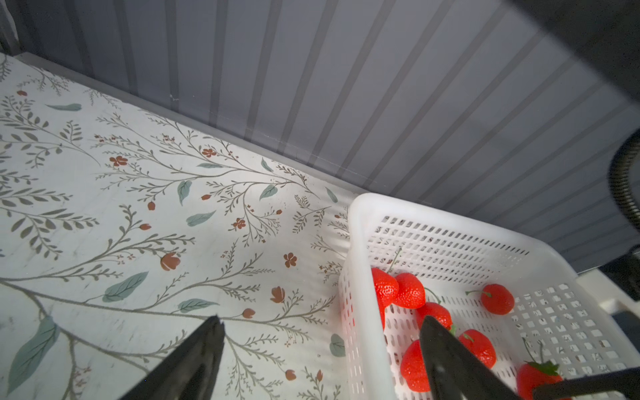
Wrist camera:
**Question:** side-to-side offset of the white basket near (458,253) from fingertips
Roughly is fine.
**Answer:** Right: 18 cm.

**Question:** side-to-side offset of the strawberry near (412,299) from fingertips
Roughly is fine.
**Answer:** Right: 10 cm.

**Question:** What distance along the pointing axis separates the jaws from the strawberry near (412,299)? Roughly is fine.
**Answer:** 12 cm.

**Question:** Along the gripper's pointing direction, how far is the fingertip plane from the white basket? Roughly is fine.
**Answer:** 16 cm.

